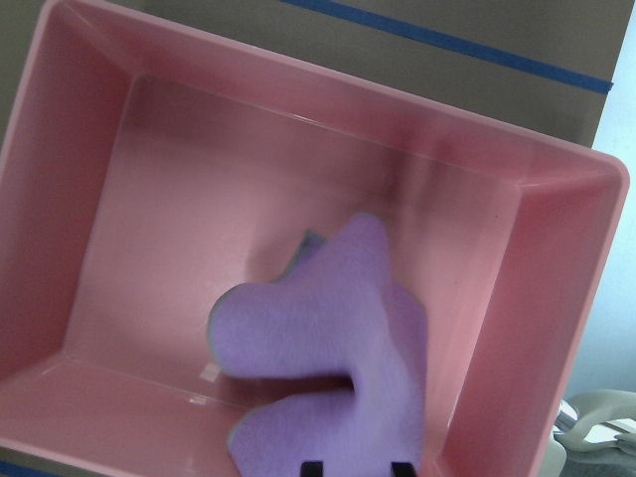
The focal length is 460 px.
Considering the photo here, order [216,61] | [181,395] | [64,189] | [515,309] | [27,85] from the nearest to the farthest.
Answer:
[27,85], [216,61], [64,189], [515,309], [181,395]

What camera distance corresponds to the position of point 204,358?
0.351m

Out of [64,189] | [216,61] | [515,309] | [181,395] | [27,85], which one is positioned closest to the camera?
[27,85]

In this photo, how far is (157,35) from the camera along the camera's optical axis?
0.829 feet

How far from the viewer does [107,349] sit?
13.70 inches

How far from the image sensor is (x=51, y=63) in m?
0.247

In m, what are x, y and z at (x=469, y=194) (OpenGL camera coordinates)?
(0.114, 0.032, -0.348)

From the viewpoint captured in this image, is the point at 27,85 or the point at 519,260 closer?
the point at 27,85

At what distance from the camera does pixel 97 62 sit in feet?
0.939

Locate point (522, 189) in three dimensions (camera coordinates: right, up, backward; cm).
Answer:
(15.4, 3.6, -34.8)

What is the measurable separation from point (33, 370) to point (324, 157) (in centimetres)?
25.2

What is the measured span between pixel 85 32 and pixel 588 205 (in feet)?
1.020

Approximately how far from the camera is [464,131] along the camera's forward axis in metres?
0.269

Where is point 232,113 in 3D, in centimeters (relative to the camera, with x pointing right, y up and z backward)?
(-6.5, 9.2, -34.1)

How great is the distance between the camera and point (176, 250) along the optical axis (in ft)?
1.135

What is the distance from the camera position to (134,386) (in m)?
0.343

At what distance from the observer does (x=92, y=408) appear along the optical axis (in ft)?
1.000

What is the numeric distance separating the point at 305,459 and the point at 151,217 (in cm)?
20.1

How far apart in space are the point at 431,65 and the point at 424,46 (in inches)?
0.59

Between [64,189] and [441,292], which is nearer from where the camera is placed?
[64,189]

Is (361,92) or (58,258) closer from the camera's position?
(361,92)

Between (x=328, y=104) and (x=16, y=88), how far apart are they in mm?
235

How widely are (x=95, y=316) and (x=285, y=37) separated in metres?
0.253
